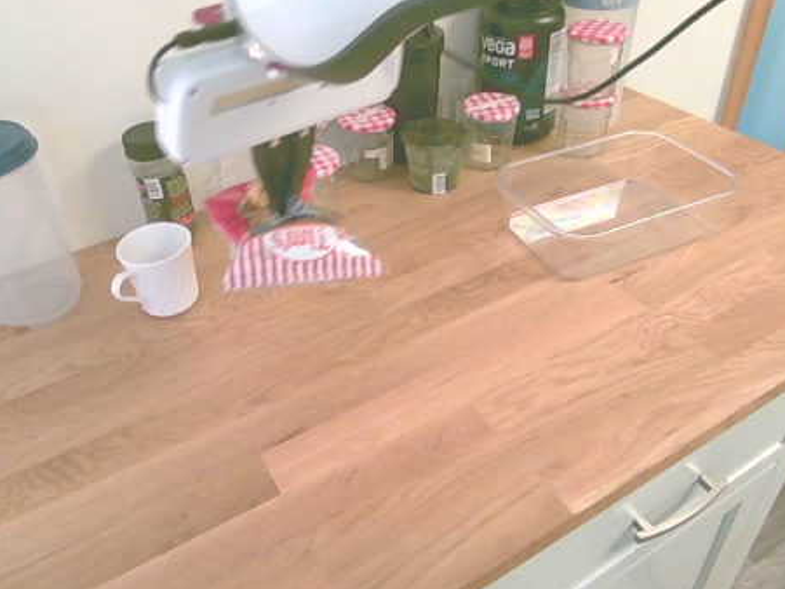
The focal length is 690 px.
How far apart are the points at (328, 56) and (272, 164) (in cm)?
23.9
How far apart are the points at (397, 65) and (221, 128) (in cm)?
15.7
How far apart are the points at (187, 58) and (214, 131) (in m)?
0.056
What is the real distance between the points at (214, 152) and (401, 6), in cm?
24.2
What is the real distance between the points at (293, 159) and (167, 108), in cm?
12.7
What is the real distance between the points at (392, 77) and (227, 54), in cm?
14.9
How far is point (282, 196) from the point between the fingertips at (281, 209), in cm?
3.1
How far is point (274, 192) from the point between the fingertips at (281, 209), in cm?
4.0
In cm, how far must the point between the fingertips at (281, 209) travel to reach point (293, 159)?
6.6
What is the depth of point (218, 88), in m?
0.473
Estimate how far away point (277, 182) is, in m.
0.581
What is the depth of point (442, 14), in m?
0.303
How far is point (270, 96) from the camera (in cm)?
50.8
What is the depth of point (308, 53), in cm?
33.3
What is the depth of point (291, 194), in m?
0.602
